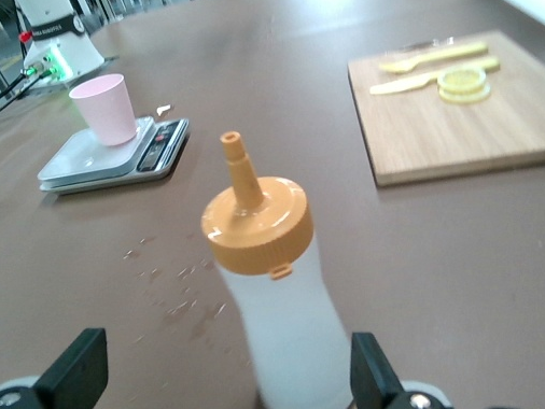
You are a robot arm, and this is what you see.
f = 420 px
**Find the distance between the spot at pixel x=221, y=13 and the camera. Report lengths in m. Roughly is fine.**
1.29 meters.

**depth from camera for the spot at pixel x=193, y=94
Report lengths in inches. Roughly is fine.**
31 inches.

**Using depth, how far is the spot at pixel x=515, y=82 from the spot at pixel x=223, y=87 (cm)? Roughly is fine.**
48 centimeters.

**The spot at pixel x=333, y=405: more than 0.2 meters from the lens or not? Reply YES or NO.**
YES.

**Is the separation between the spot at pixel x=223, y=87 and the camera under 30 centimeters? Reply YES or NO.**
NO.

